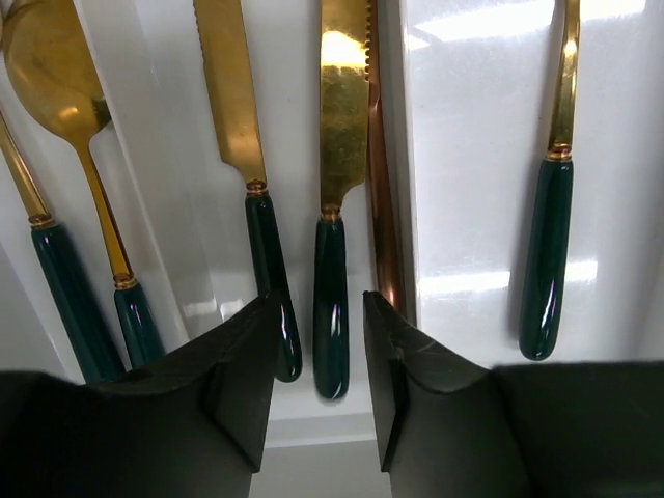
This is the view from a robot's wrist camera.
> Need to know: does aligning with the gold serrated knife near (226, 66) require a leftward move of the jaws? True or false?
True
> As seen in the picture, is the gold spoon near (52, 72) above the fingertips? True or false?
True
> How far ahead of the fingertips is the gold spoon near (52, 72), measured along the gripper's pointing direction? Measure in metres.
0.043 metres
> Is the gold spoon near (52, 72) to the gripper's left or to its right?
Left
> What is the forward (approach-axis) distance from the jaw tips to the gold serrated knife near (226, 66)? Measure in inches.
1.8 inches
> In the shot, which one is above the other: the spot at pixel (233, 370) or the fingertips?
The fingertips
